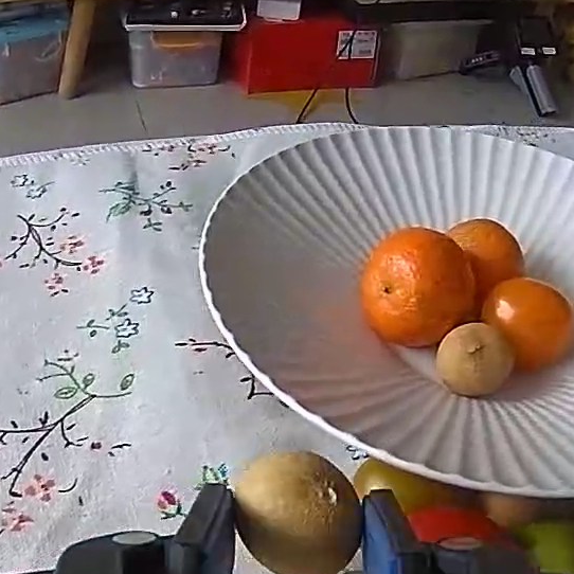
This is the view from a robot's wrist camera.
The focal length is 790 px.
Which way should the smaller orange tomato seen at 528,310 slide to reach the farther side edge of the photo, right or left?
Left.
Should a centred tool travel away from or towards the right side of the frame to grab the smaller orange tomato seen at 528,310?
Towards.
